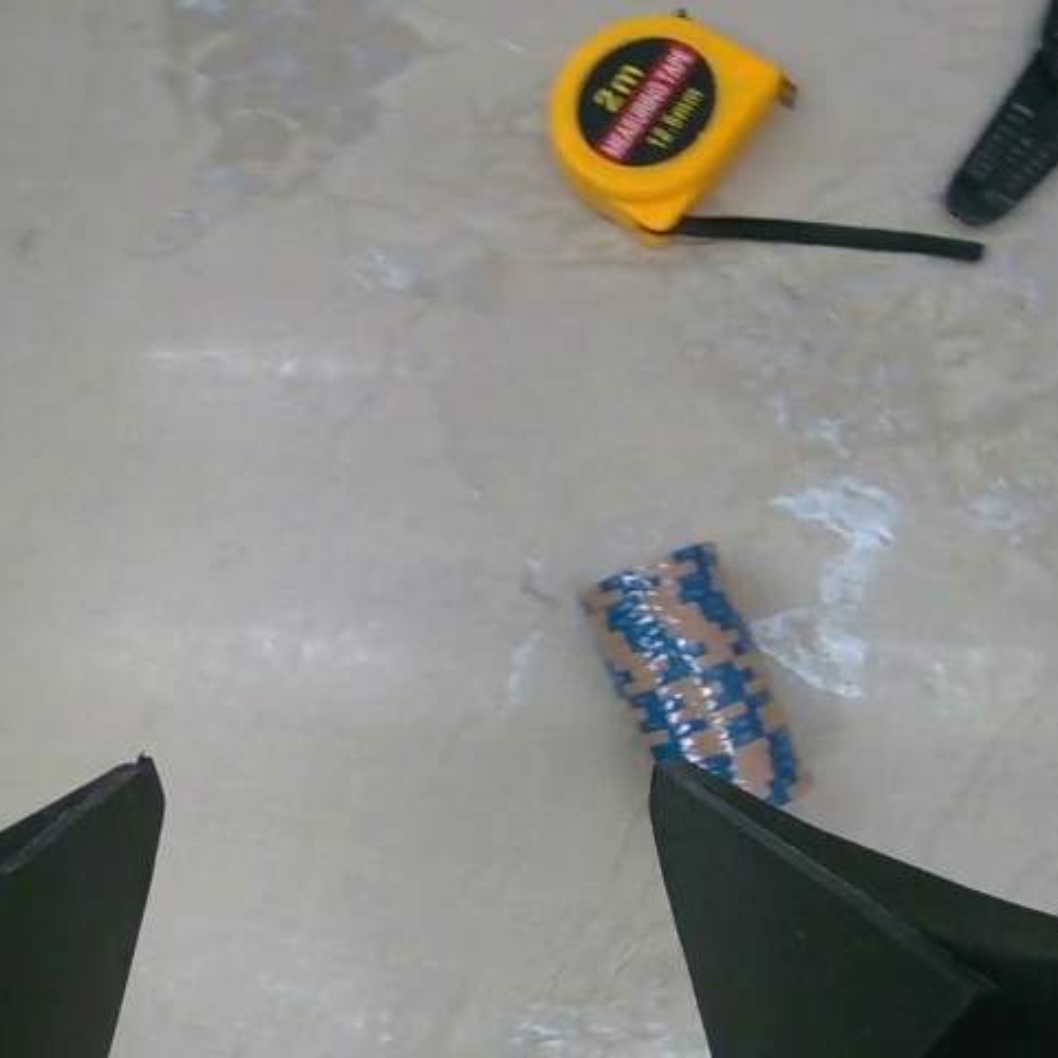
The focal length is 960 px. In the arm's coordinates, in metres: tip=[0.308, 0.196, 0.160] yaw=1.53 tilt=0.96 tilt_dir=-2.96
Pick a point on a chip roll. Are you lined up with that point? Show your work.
Chip roll: at (695, 671)
Spot straight below the gripper: (554, 751)
Gap right in the picture ~ 0.041 m
Gap up in the picture ~ 0.021 m
Picture right, in the arm's axes = (cos(yaw), sin(yaw)) = (cos(1.53), sin(1.53)) = (0.041, 0.999)
Picture up, in the arm's axes = (-sin(yaw), cos(yaw)) = (-0.999, 0.041)
Move = gap right * picture right + gap up * picture up = 0.041 * (0.041, 0.999) + 0.021 * (-0.999, 0.041) = (-0.019, 0.042) m
New position = tip + move = (0.308, 0.196) + (-0.019, 0.042) = (0.289, 0.238) m
Length of the move = sqrt((-0.019)**2 + 0.042**2) = 0.046 m
Lined up (within 0.02 m)? 0.046 >= 0.02, so no
